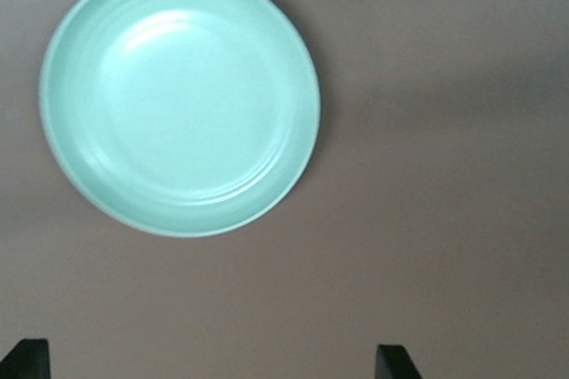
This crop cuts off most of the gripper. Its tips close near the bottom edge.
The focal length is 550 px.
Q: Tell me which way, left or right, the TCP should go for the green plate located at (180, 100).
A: Left.
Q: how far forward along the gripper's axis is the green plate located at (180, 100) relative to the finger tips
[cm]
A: 26.0 cm.
